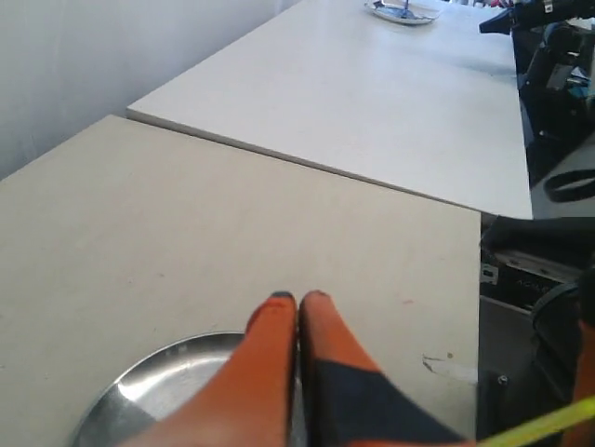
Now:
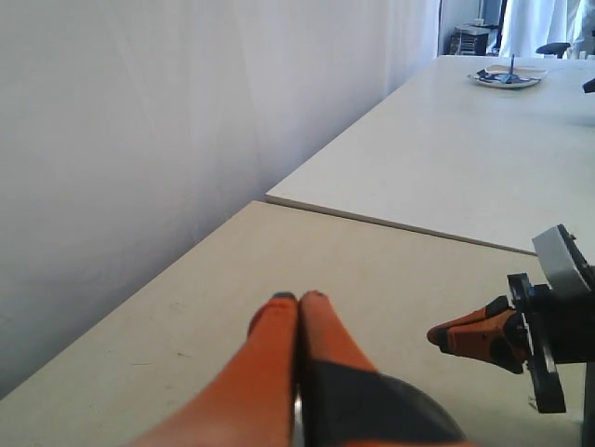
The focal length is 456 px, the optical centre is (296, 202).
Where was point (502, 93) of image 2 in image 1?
[397, 28]
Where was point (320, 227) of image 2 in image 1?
[195, 153]
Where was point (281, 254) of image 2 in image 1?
[142, 183]
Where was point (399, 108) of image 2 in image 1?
[292, 28]
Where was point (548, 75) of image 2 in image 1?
[440, 16]
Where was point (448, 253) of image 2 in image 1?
[340, 192]
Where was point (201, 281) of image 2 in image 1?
[26, 213]
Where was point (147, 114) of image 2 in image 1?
out of view
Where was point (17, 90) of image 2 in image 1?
out of view
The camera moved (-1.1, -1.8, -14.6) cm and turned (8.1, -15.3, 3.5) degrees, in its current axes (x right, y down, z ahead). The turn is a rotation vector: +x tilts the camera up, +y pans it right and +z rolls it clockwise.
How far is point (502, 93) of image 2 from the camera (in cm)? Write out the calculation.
Match in image 1: (397, 28)
Lens distortion: small
Without the rotation = (397, 28) rotated by (-8.1, 15.3, -3.5) degrees = (518, 76)
Parallax in y = 76 - 93 = -17 px
Pixels from centre = 76 - 202 = -126 px
Depth = (focal length × move down - pixels from centre × move ahead) / parallax = (456 × (-1.8) - (-126) × (-14.6)) / (-17) = (-820.8 - 1839.6) / (-17) = -2660.4 / (-17) = 156.5 cm
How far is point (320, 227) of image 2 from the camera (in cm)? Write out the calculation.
Match in image 1: (195, 153)
Lens distortion: small
Without the rotation = (195, 153) rotated by (-8.1, 15.3, -3.5) degrees = (318, 221)
Parallax in y = 221 - 227 = -6 px, too small to triangulate
Estimated depth ≈ 95.8 cm
